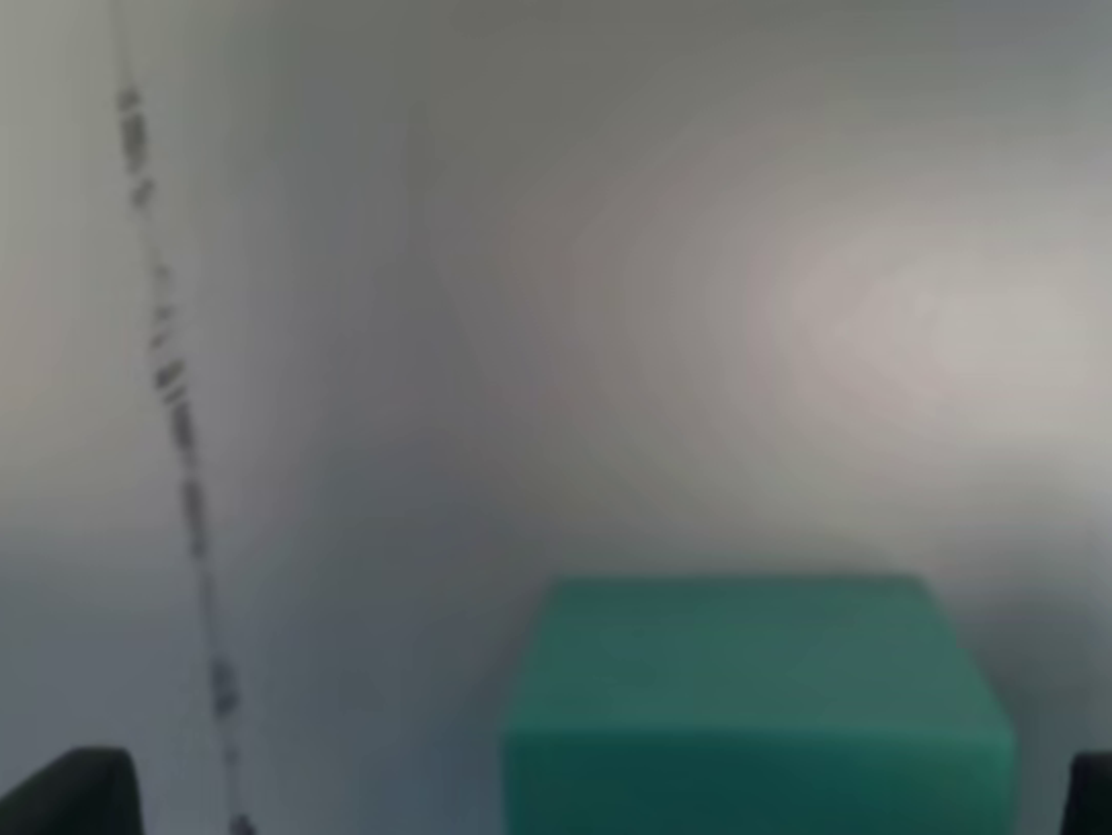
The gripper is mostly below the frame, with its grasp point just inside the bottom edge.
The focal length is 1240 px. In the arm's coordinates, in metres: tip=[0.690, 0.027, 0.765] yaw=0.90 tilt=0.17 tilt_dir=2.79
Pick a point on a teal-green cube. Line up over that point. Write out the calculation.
Teal-green cube: at (760, 770)
Going straight down, the gripper lands at: (608, 795)
Error right in the picture ≈ 0.012 m
Error up in the picture ≈ 0.014 m
Picture right, in the arm's axes = (cos(yaw), sin(yaw)) = (cos(0.90), sin(0.90)) = (0.622, 0.783)
Picture up, in the arm's axes = (-sin(yaw), cos(yaw)) = (-0.783, 0.622)
Move = error right × picture right + error up × picture up = 0.012 × (0.622, 0.783) + 0.014 × (-0.783, 0.622) = (-0.003, 0.018) m
Goal = tip + move = (0.690, 0.027) + (-0.003, 0.018) = (0.687, 0.045) m
Length of the move = √((-0.003)² + 0.018²) = 0.018 m
Lined up already (within 0.02 m)? 0.018 < 0.02, so yes
